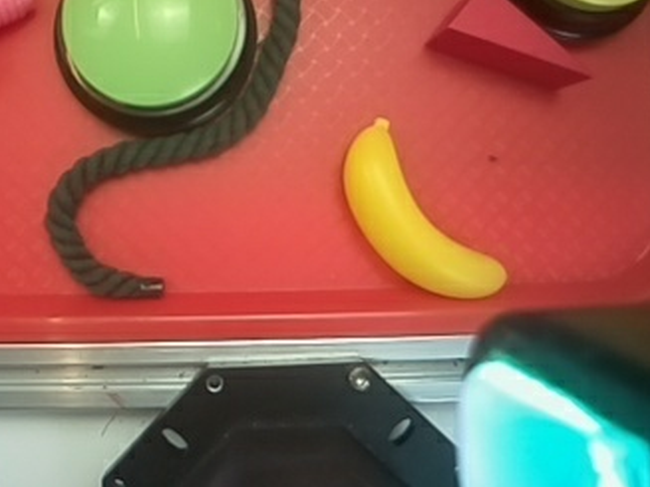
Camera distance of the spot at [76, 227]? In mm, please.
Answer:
277
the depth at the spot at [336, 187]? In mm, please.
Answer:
297
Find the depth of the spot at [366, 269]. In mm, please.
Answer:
301
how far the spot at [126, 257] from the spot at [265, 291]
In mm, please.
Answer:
64
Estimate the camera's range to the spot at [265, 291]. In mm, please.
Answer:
296
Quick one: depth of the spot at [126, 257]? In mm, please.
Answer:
286
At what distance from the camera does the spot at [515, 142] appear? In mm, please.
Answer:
309
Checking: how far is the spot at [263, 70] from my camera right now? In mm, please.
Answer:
279
